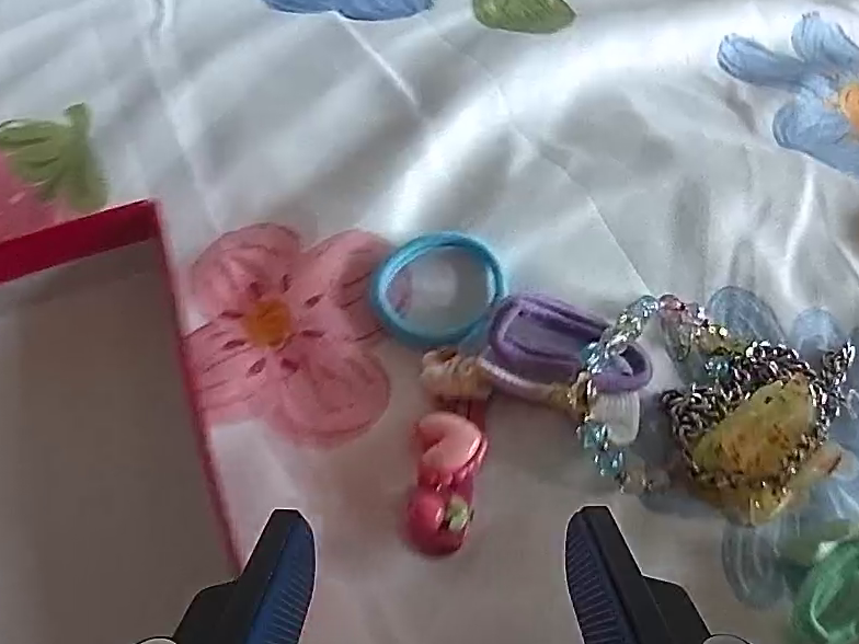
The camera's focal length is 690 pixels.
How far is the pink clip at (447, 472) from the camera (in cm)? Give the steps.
Real span ≈ 3.9 cm
Edges: (437, 556), (455, 413)
Span in pixels = √((455 - 437)² + (556 - 413)²) = 144 px
Depth = focal length · real span / span in pixels = 690 · 3.9 / 144 = 18.7 cm
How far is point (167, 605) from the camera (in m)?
0.15
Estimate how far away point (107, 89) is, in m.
0.26
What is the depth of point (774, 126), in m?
0.27
